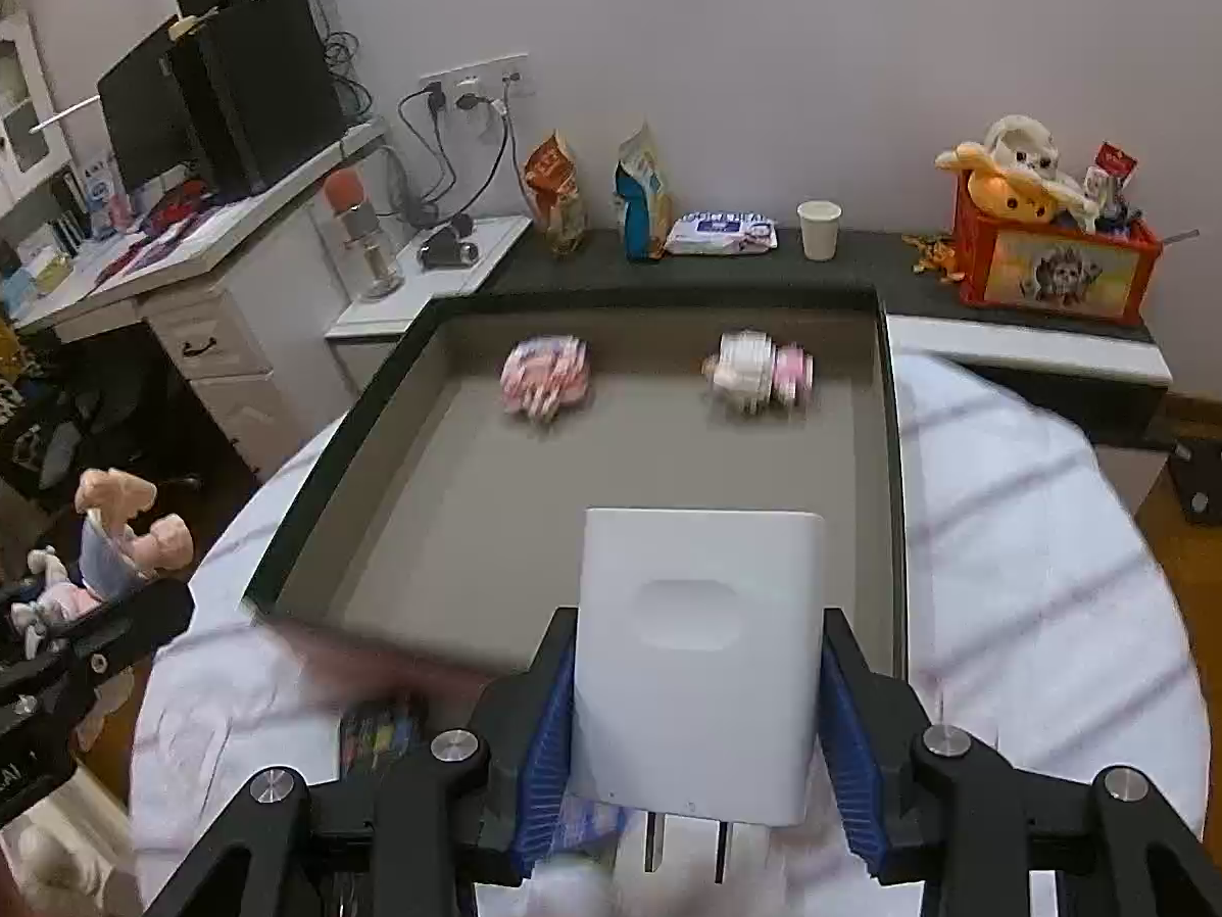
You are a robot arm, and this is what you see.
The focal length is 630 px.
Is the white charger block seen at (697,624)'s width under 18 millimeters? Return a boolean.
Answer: False
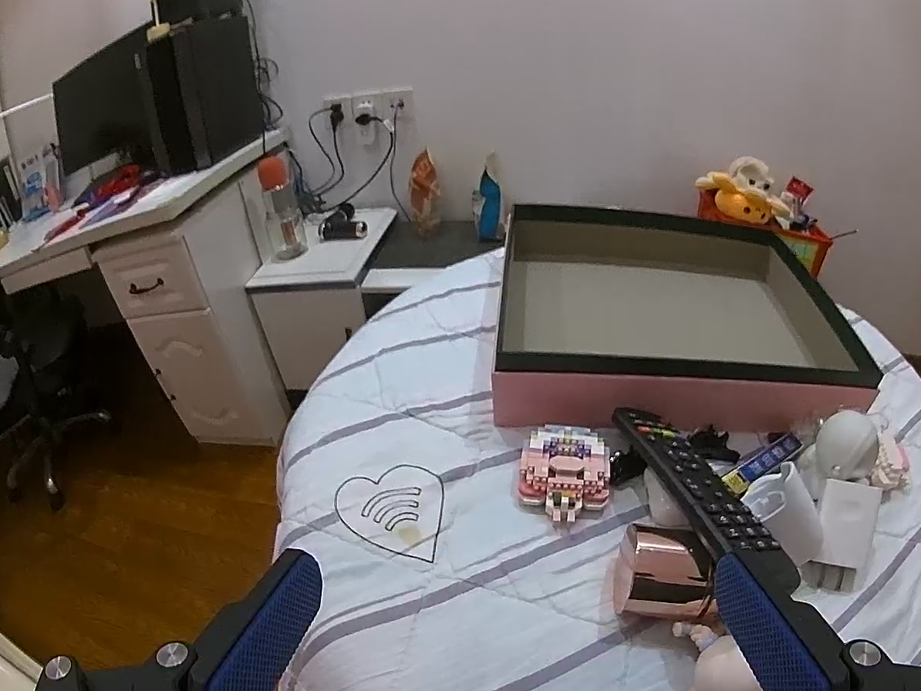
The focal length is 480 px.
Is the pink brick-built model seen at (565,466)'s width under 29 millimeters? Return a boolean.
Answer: False
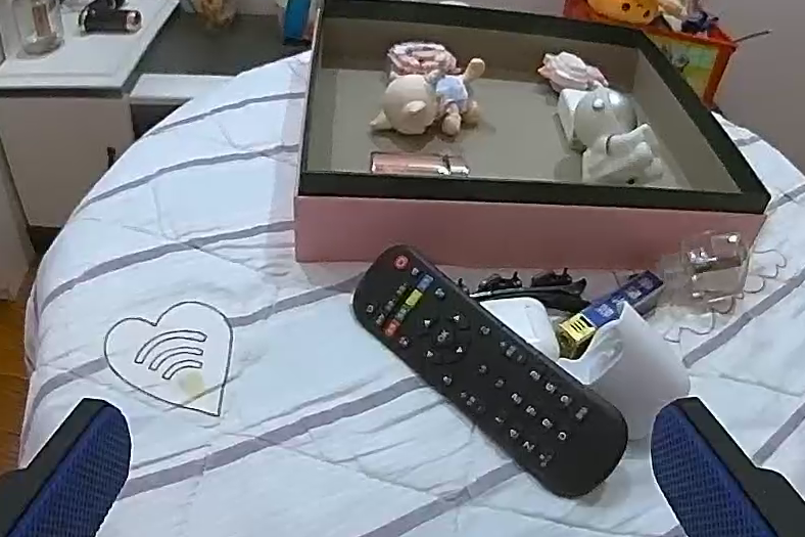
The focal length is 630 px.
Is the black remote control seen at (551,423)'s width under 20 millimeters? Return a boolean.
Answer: False
